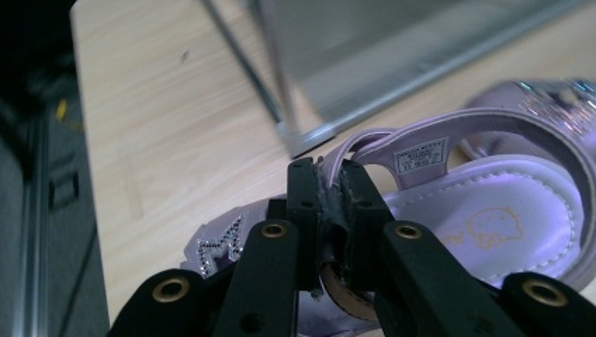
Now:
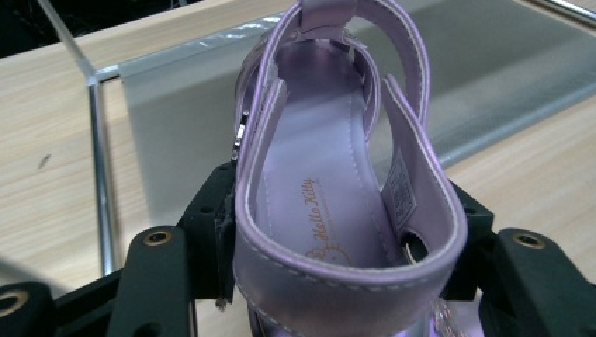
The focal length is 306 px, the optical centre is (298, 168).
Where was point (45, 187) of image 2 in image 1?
[196, 73]
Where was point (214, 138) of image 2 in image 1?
[330, 22]
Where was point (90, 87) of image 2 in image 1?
out of view
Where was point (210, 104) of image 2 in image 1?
out of view
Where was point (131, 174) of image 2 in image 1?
[266, 56]
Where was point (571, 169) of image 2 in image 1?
out of view
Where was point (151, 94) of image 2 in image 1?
out of view
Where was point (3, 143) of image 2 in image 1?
[145, 47]
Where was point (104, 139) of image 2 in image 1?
[231, 34]
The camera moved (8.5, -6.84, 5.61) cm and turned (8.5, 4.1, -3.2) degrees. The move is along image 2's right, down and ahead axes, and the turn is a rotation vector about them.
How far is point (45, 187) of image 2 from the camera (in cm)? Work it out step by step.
Match in image 1: (196, 73)
Lens distortion: small
With the camera's turn undone = (196, 73) rotated by (-8.5, -4.1, 3.2) degrees = (179, 113)
Disparity in x = 179 - 45 = 134 px
Pixels from centre = 179 - 298 = -119 px
Depth = (focal length · move right - pixels from centre · move ahead) / disparity = (306 · 8.5 - (-119) · 5.61) / 134 = (2601 - (-667.59)) / 134 = 3268.59 / 134 = 24.4 cm
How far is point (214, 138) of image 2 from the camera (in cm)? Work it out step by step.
Match in image 1: (330, 22)
Lens distortion: small
With the camera's turn undone = (330, 22) rotated by (-8.5, -4.1, 3.2) degrees = (313, 76)
Disparity in x = 313 - 214 = 99 px
Pixels from centre = 313 - 298 = 15 px
Depth = (focal length · move right - pixels from centre · move ahead) / disparity = (306 · 8.5 - 15 · 5.61) / 99 = (2601 - 84.15) / 99 = 2516.85 / 99 = 25.4 cm
